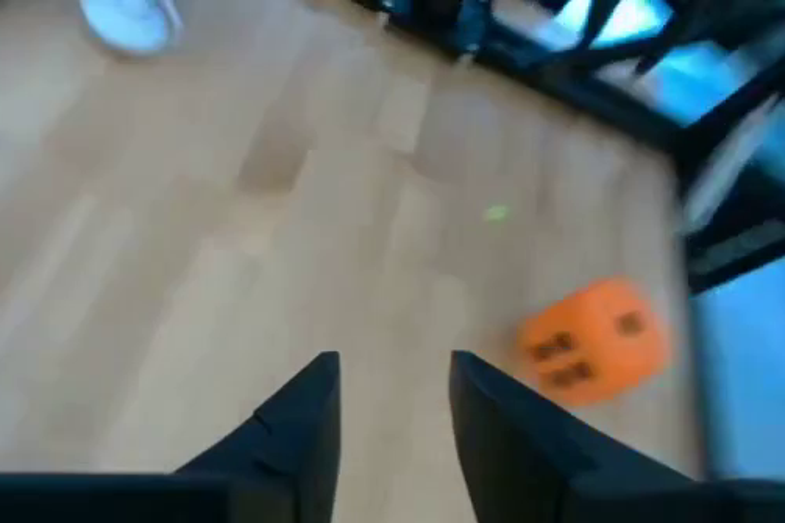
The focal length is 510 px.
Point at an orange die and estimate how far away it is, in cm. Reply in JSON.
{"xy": [593, 342], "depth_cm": 38.3}
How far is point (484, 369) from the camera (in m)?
0.095
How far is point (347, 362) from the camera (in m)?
0.404
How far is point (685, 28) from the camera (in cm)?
55.3
